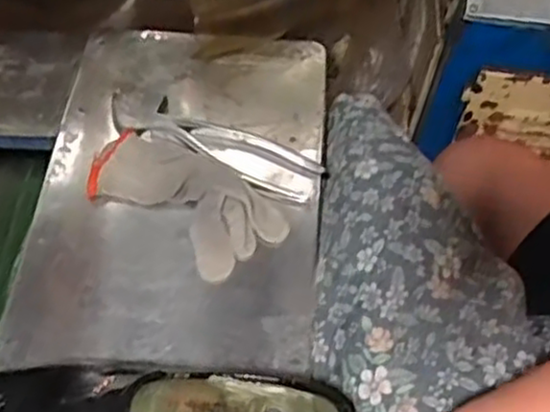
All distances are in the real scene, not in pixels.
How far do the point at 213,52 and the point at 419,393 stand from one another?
0.367 metres

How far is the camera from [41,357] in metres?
0.516

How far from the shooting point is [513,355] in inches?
18.26

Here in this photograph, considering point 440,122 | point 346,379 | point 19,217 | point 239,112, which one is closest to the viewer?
point 346,379

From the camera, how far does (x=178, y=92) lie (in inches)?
25.68

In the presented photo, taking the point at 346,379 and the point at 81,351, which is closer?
the point at 346,379

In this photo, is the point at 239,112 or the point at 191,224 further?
the point at 239,112

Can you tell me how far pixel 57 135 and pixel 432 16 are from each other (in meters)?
0.597

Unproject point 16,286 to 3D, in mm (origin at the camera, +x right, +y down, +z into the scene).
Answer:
(-189, 59, 544)

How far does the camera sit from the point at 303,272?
56.0cm

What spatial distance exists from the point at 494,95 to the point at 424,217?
552 millimetres

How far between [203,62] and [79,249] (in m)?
0.214

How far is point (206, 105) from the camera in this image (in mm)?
648

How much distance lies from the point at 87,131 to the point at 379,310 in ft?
0.975

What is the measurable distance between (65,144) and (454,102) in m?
0.600

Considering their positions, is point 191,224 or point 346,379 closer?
point 346,379

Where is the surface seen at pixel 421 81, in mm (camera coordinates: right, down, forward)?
(228, -193, 1133)

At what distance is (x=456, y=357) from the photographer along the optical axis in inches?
18.08

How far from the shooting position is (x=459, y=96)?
1.016 metres

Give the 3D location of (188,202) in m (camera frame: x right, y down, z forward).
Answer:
(-0.068, -0.003, 0.581)

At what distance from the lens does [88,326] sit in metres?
0.538

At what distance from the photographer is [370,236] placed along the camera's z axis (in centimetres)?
50.8

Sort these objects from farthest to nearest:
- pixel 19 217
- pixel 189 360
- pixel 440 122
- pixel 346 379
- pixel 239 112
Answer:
pixel 440 122
pixel 239 112
pixel 19 217
pixel 189 360
pixel 346 379
